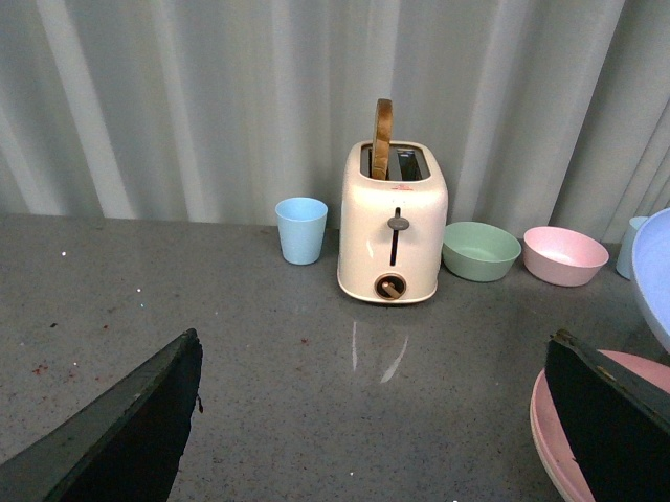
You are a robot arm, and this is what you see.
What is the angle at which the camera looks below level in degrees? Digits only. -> 30
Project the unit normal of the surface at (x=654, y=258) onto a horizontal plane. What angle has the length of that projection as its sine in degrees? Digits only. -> 42
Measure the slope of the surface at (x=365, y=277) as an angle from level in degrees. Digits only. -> 89
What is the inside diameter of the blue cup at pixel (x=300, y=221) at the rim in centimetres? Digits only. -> 8
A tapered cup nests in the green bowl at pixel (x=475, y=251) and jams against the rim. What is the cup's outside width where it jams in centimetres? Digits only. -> 12
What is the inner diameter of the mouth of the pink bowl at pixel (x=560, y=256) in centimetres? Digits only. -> 11
